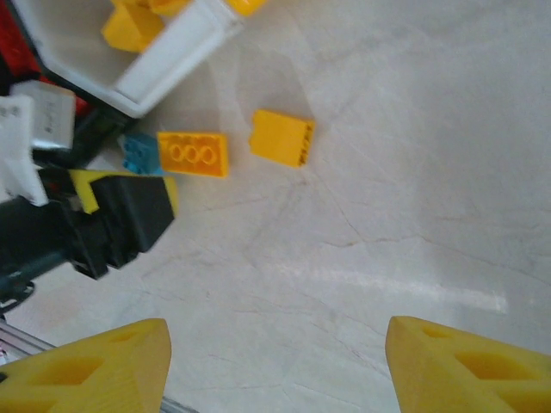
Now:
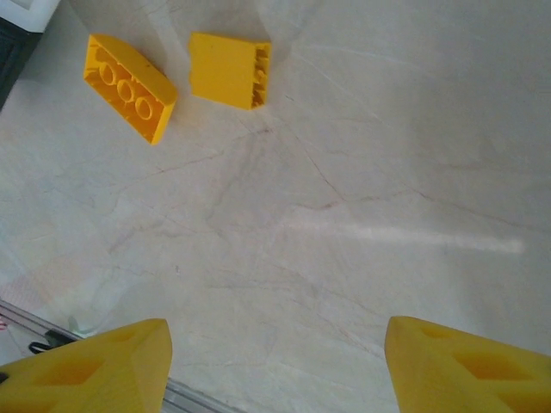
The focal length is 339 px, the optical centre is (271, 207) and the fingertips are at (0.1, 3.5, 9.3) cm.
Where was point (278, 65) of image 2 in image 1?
[319, 137]
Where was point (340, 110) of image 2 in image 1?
[364, 172]
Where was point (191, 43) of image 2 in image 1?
[254, 117]
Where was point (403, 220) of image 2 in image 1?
[409, 258]
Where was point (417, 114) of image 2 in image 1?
[422, 180]
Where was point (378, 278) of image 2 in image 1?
[387, 305]
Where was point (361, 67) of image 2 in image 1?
[381, 144]
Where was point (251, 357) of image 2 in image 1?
[268, 379]
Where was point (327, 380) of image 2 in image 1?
[337, 400]
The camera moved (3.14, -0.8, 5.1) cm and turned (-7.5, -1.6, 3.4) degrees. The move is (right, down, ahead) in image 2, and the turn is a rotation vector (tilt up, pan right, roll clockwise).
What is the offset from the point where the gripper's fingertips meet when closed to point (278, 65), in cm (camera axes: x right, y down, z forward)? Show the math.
Same point in image 1: (319, 137)
Lens distortion: small
Corrected for the turn = (319, 137) rotated by (7.5, 1.6, -3.4) degrees = (325, 86)
Shift in x = 325 - 278 = 47 px
Pixels from centre = 325 - 271 = 54 px
Depth = (focal length * move right - pixels from centre * move ahead) / shift = (339 * 3.14 - 54 * 5.1) / 47 = (1064.46 - 275.4) / 47 = 789.06 / 47 = 16.8 cm
Right of the camera = (x - centre x) * depth / focal length = (278 - 271) * 16.8 / 339 = 0.3 cm
Down from the camera = (y - centre y) * depth / focal length = (65 - 207) * 16.8 / 339 = -7.0 cm
From the fingertips = (right, down, depth) - fingertips = (0.3, -7.0, 16.8) - (0.1, 3.5, 9.3) = (0.2, -10.5, 7.5) cm
Between the fingers? no
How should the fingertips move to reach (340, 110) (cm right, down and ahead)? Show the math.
Same point in image 1: (364, 172)
Lens distortion: small
Corrected for the turn = (364, 172) rotated by (7.5, 1.6, -3.4) degrees = (373, 120)
Shift in x = 373 - 340 = 33 px
Pixels from centre = 373 - 271 = 102 px
Depth = (focal length * move right - pixels from centre * move ahead) / shift = (339 * 3.14 - 102 * 5.1) / 33 = (1064.46 - 520.2) / 33 = 544.26 / 33 = 16.5 cm
Right of the camera = (x - centre x) * depth / focal length = (340 - 271) * 16.5 / 339 = 3.4 cm
Down from the camera = (y - centre y) * depth / focal length = (110 - 207) * 16.5 / 339 = -4.7 cm
From the fingertips = (right, down, depth) - fingertips = (3.4, -4.7, 16.5) - (0.1, 3.5, 9.3) = (3.3, -8.2, 7.2) cm
Between the fingers? no
